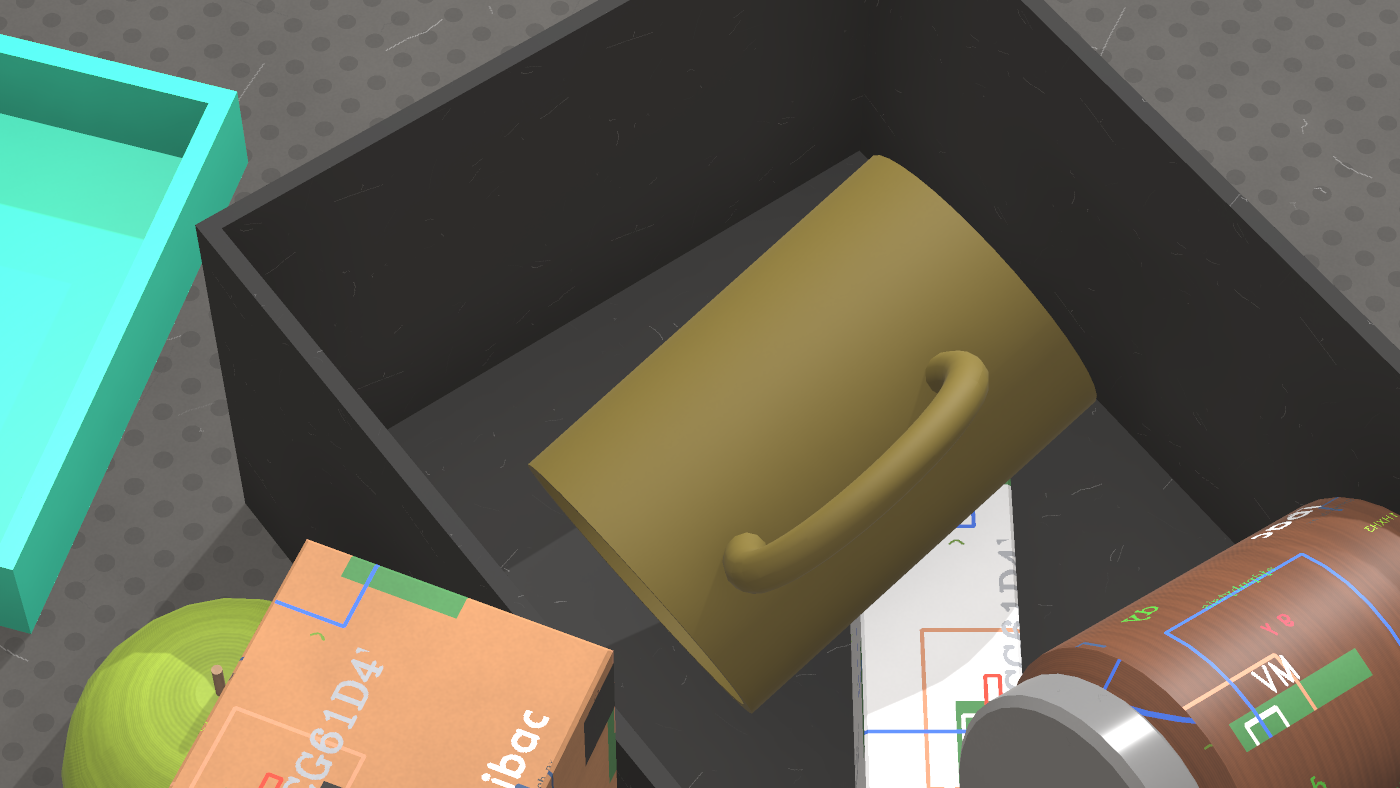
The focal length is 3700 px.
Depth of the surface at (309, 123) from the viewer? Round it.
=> Around 102 cm
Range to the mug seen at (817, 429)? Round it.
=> Around 84 cm
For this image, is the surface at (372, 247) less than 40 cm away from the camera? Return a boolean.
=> False
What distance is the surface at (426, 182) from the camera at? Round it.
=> Around 89 cm
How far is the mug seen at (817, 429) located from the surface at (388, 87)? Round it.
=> Around 24 cm
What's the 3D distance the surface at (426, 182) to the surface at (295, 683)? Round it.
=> Around 23 cm
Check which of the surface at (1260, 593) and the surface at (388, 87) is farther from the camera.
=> The surface at (388, 87)
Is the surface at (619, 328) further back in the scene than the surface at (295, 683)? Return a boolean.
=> True
